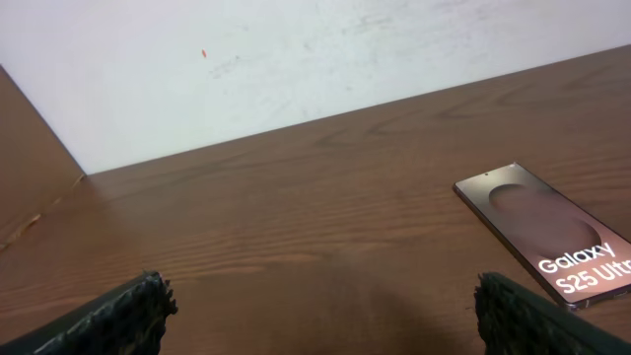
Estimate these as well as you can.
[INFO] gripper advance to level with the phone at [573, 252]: 13.6 cm
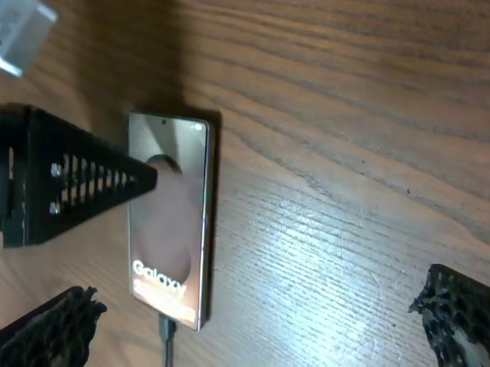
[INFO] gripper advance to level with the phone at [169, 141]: 14.7 cm
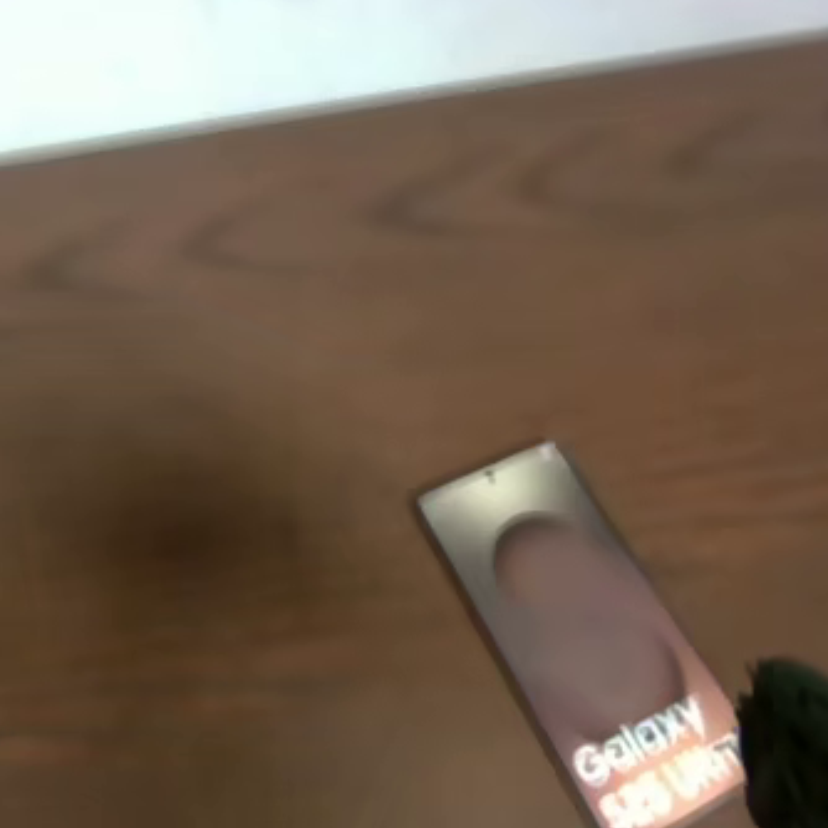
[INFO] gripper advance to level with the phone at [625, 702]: 17.1 cm
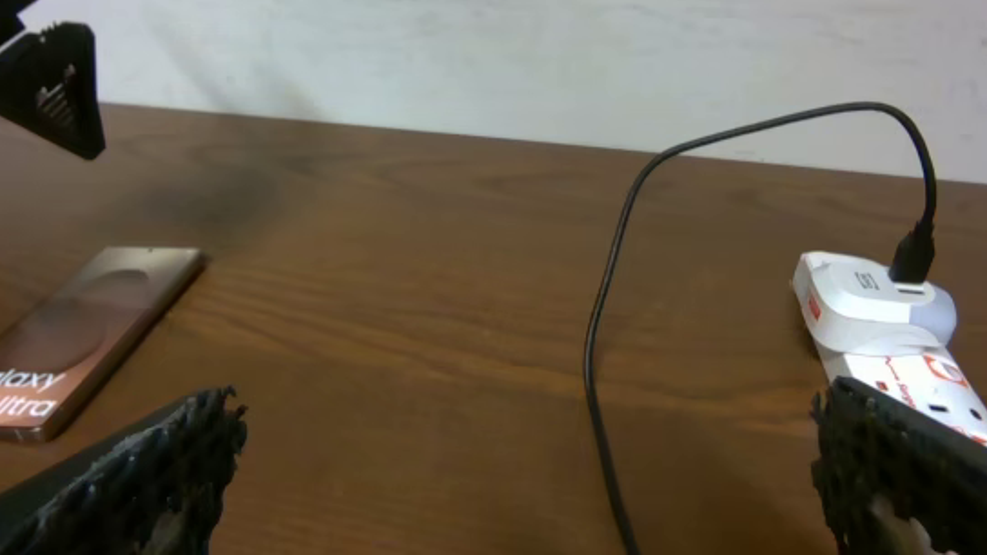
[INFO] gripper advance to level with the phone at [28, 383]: 17.5 cm
